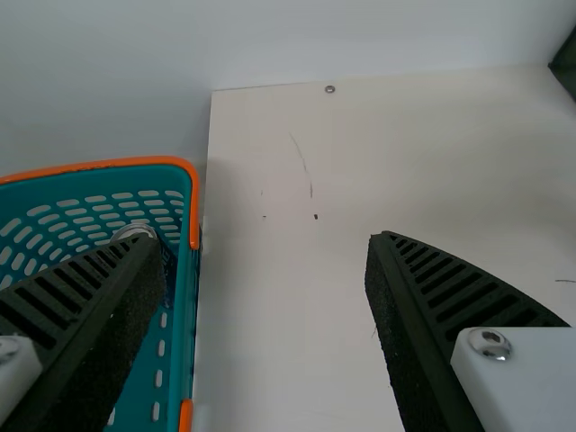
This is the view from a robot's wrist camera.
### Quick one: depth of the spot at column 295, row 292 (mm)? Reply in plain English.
The spot at column 295, row 292 lies at roughly 353 mm from the camera.

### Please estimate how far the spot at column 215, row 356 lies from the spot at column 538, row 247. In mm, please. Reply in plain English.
Taking depth into account, the spot at column 215, row 356 and the spot at column 538, row 247 are 344 mm apart.

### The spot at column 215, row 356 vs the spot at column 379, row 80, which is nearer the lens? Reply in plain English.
Measured from the camera, the closer of the spot at column 215, row 356 and the spot at column 379, row 80 is the spot at column 215, row 356.

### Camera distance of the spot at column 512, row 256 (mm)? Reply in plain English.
The spot at column 512, row 256 lies at roughly 358 mm from the camera.

